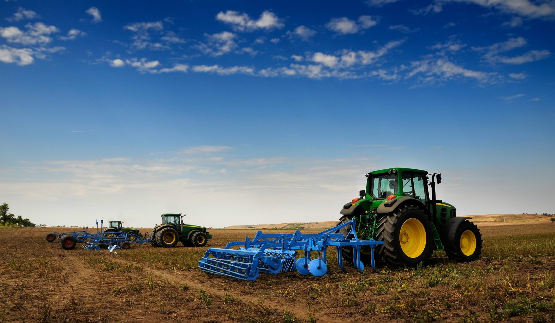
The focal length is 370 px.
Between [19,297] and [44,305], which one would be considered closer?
[44,305]

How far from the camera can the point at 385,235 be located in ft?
28.4

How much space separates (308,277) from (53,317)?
5.01m

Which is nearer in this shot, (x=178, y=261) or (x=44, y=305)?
(x=44, y=305)

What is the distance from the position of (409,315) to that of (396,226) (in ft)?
12.2

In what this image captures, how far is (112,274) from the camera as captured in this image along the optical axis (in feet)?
32.9

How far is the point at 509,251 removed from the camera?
12.0 metres

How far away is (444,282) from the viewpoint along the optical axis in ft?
23.0

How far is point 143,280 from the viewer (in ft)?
29.1

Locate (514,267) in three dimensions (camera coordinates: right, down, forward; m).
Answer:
(5.36, 2.39, 8.43)

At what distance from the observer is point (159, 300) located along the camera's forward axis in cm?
661

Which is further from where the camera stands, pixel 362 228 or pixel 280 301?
pixel 362 228

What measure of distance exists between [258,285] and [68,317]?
11.5ft

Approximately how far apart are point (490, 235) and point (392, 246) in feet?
81.2

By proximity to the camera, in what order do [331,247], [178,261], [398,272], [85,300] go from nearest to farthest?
[85,300] < [398,272] < [178,261] < [331,247]

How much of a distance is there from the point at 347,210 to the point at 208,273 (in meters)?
3.92

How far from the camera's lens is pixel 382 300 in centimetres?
605

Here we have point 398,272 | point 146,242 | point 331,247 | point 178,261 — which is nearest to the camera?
point 398,272

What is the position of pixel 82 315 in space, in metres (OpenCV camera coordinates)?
(-2.99, 2.37, 5.74)

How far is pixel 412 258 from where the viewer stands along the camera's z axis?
898 cm

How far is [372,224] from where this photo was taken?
9.56 meters

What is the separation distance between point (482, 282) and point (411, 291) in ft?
4.49

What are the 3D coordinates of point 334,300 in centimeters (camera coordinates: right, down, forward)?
(96, 235, 633)
